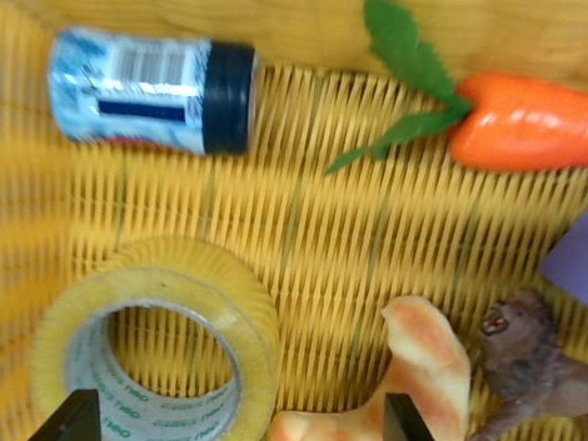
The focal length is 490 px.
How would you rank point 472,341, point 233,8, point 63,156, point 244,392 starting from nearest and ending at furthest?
point 233,8
point 244,392
point 63,156
point 472,341

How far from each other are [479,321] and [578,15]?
0.15 metres

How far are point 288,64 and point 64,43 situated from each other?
0.314ft

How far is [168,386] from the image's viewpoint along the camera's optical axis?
273 millimetres

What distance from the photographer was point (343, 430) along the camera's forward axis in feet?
0.83

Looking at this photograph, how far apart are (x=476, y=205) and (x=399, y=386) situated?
98mm

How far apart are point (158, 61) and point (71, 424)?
13.2 centimetres

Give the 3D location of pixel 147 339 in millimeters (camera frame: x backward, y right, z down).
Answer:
(-269, -83, 67)

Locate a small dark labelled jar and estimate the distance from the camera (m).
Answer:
(150, 93), 0.187 m

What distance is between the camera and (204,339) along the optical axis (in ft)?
0.87

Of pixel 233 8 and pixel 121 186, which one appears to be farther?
pixel 121 186

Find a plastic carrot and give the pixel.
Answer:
[564,123]

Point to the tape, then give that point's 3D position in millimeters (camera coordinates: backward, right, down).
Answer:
(160, 357), at (-268, -75, 77)

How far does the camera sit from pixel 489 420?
0.24m

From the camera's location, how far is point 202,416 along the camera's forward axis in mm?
246

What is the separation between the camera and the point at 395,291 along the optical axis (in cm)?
25.4

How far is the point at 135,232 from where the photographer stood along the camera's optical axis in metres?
0.25

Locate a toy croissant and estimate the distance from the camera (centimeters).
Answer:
[434, 374], 23.2 centimeters

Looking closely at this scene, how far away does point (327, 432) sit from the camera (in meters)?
0.25

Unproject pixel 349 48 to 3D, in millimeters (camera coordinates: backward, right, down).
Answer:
(-210, 24, -74)

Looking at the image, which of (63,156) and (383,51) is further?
(63,156)
